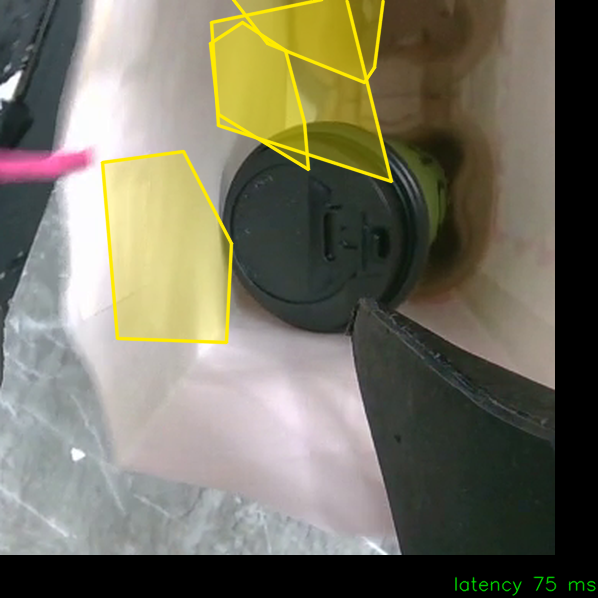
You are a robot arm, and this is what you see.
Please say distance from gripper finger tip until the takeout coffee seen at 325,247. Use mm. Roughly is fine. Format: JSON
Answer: {"value_mm": 107}
